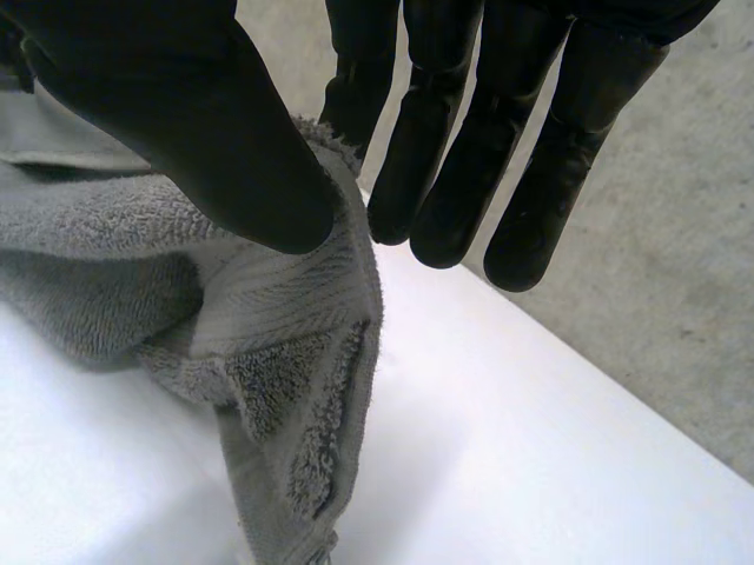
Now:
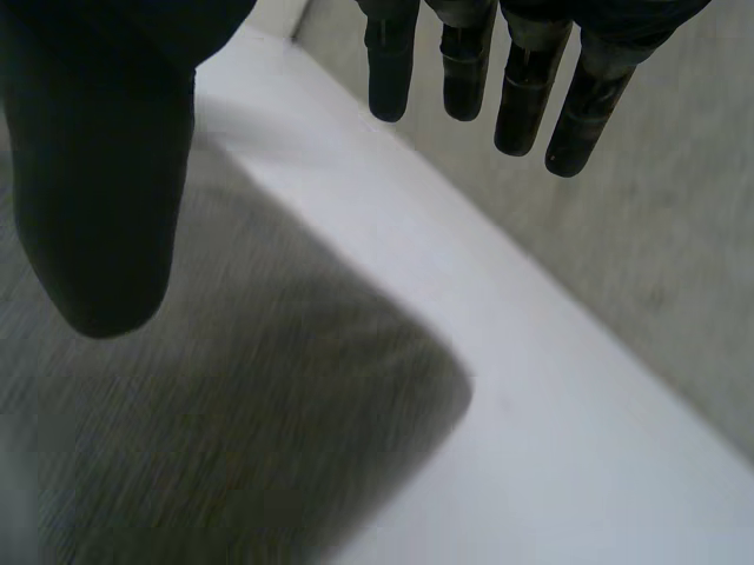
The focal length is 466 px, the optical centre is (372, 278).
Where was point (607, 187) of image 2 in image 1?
[500, 212]
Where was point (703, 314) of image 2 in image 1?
[592, 312]
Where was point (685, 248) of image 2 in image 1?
[569, 258]
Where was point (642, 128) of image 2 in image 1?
[520, 160]
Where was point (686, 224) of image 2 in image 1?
[566, 237]
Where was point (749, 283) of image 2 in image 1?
[621, 281]
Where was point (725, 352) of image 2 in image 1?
[613, 342]
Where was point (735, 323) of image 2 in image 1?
[616, 316]
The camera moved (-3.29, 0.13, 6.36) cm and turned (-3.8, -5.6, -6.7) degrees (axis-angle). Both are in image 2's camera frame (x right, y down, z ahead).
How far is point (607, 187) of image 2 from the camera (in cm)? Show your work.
In image 1: (500, 212)
Lens distortion: small
With the camera's turn undone = (500, 212) rotated by (3.8, 5.6, 6.7) degrees = (561, 196)
Parallax in x = 561 - 607 = -46 px
Pixels from centre = 561 - 372 = 189 px
Depth = (focal length * move right - pixels from centre * move ahead) / parallax = (466 * (-3.29) - 189 * 6.36) / (-46) = (-1533.14 - 1202.04) / (-46) = -2735.18 / (-46) = 59.5 cm
